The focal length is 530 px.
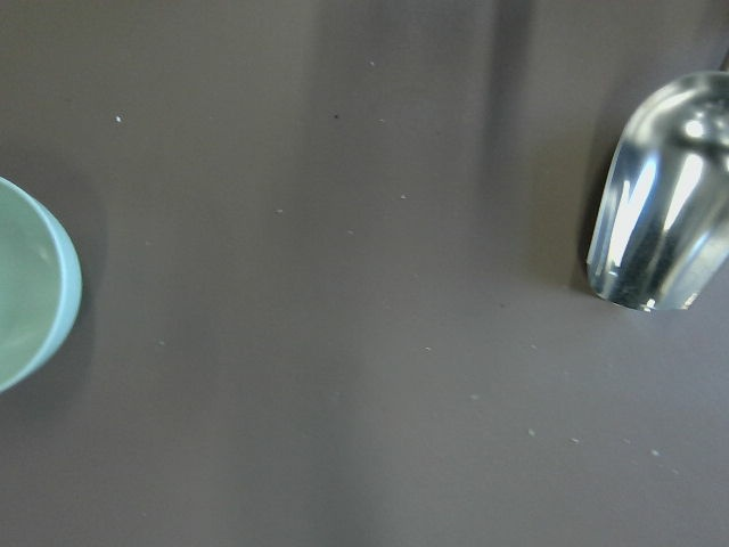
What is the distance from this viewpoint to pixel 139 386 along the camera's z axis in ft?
1.16

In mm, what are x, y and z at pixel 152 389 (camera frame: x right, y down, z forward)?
(-143, 78, 352)

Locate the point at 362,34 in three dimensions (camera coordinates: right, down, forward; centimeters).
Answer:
(-0.2, -16.1, 35.8)

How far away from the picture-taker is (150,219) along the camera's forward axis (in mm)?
357

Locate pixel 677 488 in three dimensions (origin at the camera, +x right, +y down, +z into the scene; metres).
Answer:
(0.202, 0.141, 0.341)

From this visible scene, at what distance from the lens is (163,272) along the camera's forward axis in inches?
13.98

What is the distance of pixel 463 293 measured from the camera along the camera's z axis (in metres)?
0.35

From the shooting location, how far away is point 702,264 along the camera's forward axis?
32.5cm

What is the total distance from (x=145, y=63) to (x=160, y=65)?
10 millimetres

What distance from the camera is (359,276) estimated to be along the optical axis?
1.154 ft

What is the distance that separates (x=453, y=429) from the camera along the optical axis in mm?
346

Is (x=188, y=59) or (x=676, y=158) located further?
(x=188, y=59)

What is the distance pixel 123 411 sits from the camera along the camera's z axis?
35.2cm

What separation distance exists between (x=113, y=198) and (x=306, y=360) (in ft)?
0.56

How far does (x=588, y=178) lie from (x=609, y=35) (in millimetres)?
98

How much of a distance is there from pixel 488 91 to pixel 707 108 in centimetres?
13.3

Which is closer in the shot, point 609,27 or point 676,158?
point 676,158

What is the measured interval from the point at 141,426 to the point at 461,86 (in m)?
0.31

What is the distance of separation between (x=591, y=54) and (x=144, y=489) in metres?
0.42

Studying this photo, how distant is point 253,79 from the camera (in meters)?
0.36
